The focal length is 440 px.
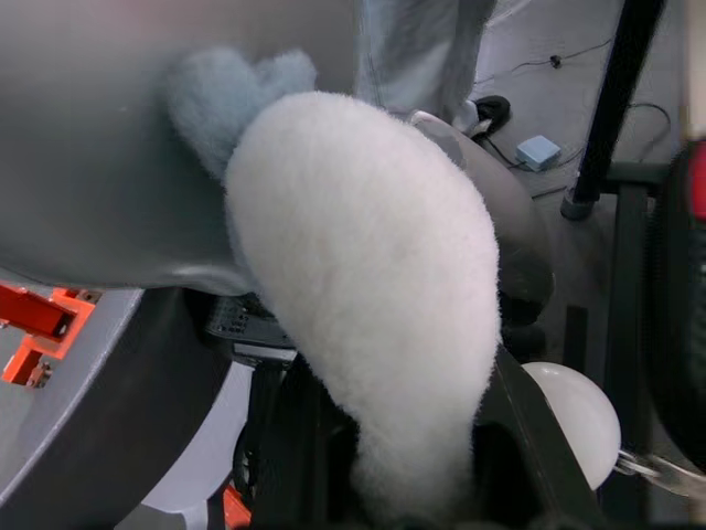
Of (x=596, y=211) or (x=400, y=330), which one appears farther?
(x=596, y=211)

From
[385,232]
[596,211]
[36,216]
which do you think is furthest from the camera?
[596,211]

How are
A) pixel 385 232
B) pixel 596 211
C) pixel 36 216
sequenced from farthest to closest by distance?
1. pixel 596 211
2. pixel 36 216
3. pixel 385 232

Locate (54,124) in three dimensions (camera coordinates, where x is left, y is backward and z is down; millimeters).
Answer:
(48, -71, -23)

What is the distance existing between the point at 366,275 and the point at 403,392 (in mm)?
16

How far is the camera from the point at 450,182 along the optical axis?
57mm

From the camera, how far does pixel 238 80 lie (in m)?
0.069

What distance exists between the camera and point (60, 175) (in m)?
0.075

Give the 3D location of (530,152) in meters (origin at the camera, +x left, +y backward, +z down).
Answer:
(-0.423, -1.002, -0.259)

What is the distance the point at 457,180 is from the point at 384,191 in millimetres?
13

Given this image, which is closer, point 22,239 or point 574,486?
point 574,486

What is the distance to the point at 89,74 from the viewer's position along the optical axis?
6.9 cm

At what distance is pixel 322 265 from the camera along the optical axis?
0.181ft

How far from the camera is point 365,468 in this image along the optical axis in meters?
0.061

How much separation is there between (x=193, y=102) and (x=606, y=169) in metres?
0.856

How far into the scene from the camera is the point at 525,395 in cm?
6.9

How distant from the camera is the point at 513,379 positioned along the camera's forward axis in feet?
0.237

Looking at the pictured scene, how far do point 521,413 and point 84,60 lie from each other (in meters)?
0.087

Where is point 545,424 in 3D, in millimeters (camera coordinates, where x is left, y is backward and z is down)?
(-30, -65, 24)

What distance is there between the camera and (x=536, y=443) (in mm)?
61

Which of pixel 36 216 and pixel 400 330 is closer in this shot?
pixel 400 330

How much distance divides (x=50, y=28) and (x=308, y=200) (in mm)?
50

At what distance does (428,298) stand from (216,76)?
49 millimetres
